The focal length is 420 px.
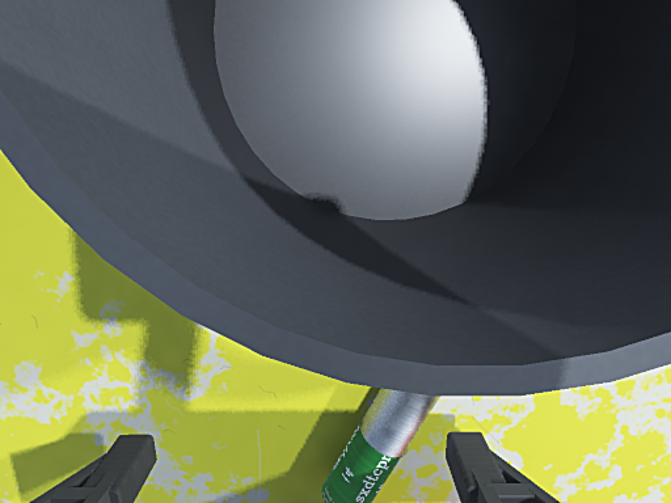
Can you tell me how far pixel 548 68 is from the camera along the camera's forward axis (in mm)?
96

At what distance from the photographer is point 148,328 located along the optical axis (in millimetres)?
119

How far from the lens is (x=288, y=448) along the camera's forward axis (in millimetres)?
128

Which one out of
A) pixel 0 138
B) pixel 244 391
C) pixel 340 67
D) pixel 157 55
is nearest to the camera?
pixel 0 138

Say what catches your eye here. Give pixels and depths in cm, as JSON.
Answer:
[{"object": "battery", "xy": [376, 446], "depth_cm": 11.1}, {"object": "mug", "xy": [388, 131], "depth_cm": 10.0}]

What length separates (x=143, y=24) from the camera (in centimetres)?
6.1

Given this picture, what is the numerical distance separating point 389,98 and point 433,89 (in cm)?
1.0

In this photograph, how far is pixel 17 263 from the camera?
115 mm

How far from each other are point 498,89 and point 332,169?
43 mm

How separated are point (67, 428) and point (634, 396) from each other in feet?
0.56

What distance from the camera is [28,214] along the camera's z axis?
0.11 m

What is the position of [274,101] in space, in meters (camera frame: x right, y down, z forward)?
(-0.015, -0.036, 0.099)

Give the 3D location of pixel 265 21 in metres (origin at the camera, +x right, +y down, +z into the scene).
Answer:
(-0.016, -0.052, 0.095)

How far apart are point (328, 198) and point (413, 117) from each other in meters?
0.03

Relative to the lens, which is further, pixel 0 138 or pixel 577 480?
pixel 577 480

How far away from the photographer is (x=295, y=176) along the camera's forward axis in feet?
0.34

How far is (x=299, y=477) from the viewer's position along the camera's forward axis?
13.1cm

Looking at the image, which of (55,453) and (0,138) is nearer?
(0,138)
